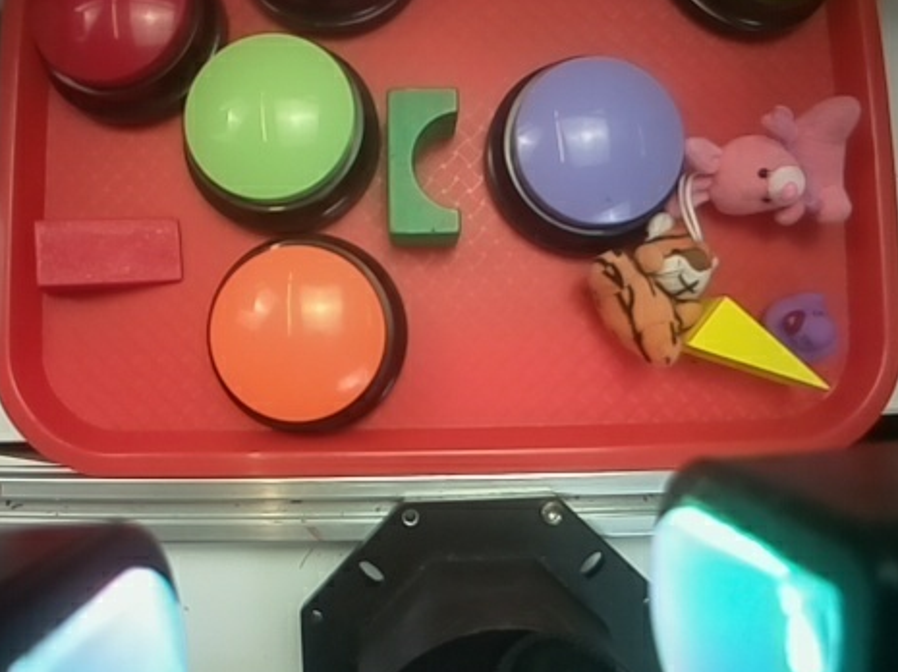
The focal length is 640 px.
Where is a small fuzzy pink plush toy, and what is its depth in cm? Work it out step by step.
Location: (786, 170)
Edges: (773, 111), (773, 211)
Span in pixels = 211 - 111 = 100 px
Physical span ~ 4.2 cm
Distance from the camera = focal length * physical span / span in pixels = 640 * 4.2 / 100 = 26.9 cm
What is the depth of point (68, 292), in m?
0.289
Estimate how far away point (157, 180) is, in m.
0.293
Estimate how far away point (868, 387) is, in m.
0.282
